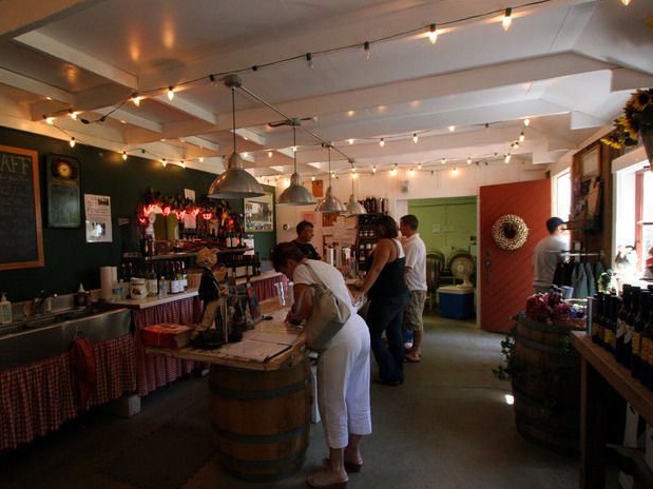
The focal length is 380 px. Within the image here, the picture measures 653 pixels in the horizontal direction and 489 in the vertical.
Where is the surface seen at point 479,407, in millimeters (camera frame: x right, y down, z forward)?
(1403, 1526, 3685)

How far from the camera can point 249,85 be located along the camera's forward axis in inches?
142

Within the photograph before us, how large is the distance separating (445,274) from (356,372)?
6.36 meters

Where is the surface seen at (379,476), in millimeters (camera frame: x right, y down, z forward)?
(346, 1577, 2583)

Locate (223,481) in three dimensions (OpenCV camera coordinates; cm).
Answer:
(-70, 160, 246)

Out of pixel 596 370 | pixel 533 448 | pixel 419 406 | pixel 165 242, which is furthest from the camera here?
pixel 165 242

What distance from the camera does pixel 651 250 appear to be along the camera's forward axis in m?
3.25

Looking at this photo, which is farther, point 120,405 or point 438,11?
point 120,405

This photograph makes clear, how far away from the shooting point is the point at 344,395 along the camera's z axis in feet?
7.95

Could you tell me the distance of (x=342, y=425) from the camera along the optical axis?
240 centimetres

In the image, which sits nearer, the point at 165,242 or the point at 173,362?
the point at 173,362

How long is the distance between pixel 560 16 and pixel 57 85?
392 centimetres

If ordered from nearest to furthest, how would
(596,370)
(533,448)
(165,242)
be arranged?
(596,370) < (533,448) < (165,242)

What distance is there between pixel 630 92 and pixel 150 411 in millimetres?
5038

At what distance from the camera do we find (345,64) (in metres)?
3.26

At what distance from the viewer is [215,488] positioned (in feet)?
7.81

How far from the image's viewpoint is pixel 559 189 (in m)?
6.57

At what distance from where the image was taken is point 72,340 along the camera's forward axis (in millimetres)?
2957

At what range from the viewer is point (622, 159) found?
12.9ft

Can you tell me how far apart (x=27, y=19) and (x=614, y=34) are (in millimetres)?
3638

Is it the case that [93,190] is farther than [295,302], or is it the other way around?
[93,190]

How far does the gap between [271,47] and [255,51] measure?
12 centimetres

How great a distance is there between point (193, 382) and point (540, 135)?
565 centimetres
